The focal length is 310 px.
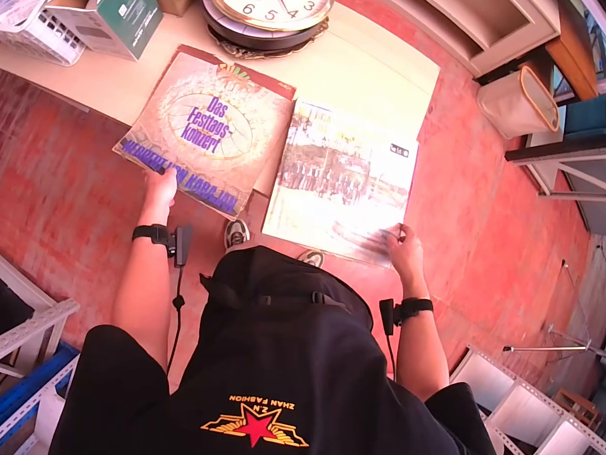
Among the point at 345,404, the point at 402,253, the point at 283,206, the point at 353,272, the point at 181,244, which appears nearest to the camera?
the point at 345,404

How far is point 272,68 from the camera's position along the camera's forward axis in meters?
0.65

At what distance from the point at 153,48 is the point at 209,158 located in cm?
33.3

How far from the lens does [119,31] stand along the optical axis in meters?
0.46

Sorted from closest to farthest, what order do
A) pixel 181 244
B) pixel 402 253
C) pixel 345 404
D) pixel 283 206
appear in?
pixel 345 404
pixel 181 244
pixel 402 253
pixel 283 206

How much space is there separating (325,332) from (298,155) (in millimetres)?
416

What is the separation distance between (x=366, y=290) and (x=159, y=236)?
4.279 feet

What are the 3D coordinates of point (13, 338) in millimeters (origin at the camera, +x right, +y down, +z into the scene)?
(-1056, 437, 713)

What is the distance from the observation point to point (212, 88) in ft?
2.09

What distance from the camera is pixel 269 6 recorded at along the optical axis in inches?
21.62

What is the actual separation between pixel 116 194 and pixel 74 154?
0.34 m

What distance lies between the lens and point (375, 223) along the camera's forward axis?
2.261 ft

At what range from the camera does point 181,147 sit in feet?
2.09

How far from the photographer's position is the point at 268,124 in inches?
26.23

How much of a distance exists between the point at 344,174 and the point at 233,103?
29.6cm

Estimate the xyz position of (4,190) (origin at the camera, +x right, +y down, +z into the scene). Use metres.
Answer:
(-1.717, -0.233, 1.163)

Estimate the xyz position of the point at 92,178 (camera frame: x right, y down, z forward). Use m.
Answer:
(-1.055, -0.258, 1.293)

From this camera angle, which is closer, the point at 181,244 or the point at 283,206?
the point at 181,244

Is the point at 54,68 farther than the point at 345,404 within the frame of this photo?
Yes

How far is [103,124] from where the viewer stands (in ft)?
4.18

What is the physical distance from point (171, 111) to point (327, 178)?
0.39m

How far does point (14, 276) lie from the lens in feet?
3.58
